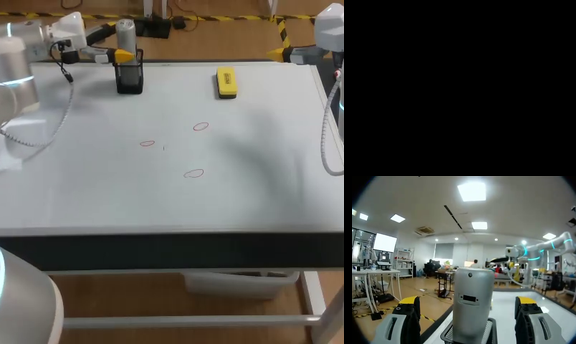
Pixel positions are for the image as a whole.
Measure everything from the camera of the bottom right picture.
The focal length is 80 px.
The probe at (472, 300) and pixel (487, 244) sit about 5.18 m from each other.
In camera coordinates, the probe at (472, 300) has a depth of 0.08 m.
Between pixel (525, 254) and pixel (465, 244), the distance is 4.76 m.
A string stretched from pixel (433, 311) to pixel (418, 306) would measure 1.68 m.
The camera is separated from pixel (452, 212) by 2.36 m.
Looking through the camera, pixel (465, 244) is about 5.15 m away.
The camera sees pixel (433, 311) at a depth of 1.33 m.
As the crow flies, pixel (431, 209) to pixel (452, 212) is 0.73 m.
